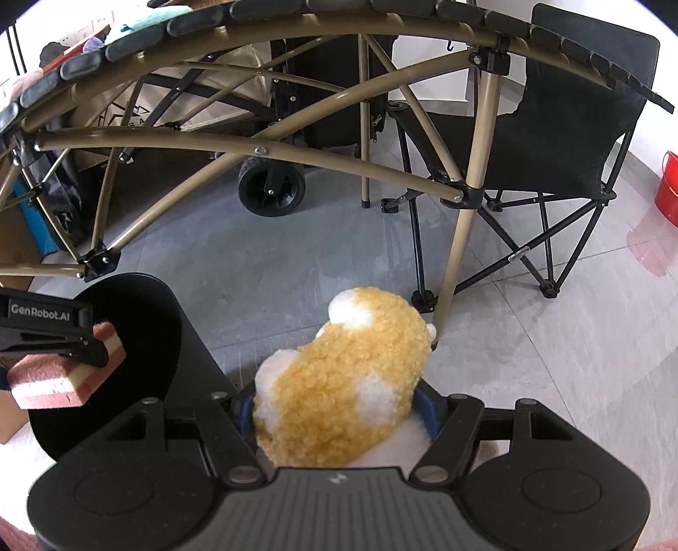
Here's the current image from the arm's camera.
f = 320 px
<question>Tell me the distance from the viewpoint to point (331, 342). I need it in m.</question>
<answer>0.110 m.</answer>
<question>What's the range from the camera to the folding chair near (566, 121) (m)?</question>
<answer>Estimated at 0.420 m.</answer>
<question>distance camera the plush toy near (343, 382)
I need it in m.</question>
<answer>Somewhere near 0.096 m.</answer>
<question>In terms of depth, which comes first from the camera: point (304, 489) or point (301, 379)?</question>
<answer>The nearer one is point (304, 489).</answer>
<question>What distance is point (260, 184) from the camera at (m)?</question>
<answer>It's 0.744 m away.</answer>
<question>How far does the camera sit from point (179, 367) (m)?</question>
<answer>Point (179, 367) sits about 0.220 m away.</answer>
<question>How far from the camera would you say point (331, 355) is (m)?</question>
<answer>It's about 0.104 m away.</answer>
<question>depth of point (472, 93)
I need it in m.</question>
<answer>Maybe 1.260 m.</answer>
